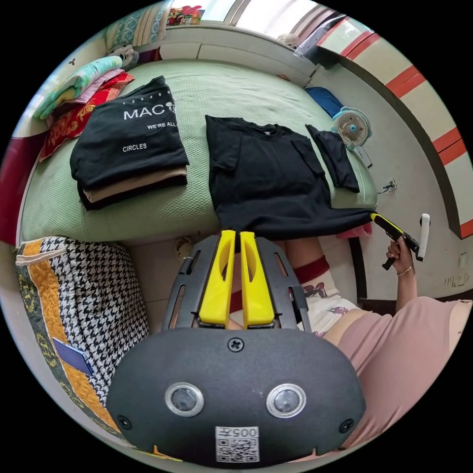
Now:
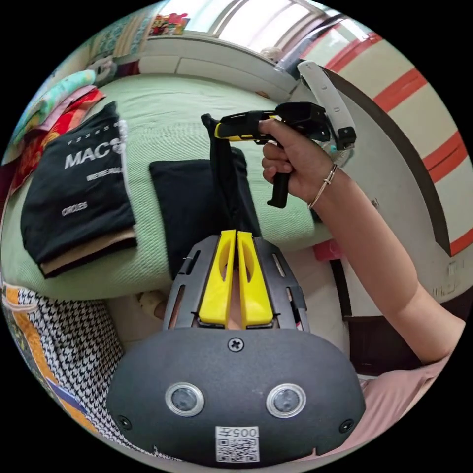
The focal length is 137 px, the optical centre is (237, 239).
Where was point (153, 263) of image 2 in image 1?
[199, 199]
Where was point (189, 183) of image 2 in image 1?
[230, 141]
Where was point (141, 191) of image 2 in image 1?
[189, 145]
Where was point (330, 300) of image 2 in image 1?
[347, 279]
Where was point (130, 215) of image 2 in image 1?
[185, 157]
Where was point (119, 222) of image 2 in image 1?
[175, 161]
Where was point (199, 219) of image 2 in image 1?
[240, 168]
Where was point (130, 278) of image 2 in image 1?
[177, 211]
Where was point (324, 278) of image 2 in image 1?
[343, 256]
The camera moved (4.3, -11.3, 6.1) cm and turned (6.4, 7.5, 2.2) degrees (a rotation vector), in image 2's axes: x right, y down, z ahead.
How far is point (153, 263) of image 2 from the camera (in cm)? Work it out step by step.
In image 1: (199, 199)
Lens distortion: too large to triangulate
Depth by eye ≈ 27.0 cm
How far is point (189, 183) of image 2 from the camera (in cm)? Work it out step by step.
In image 1: (230, 141)
Lens distortion: too large to triangulate
Depth by eye ≈ 33.1 cm
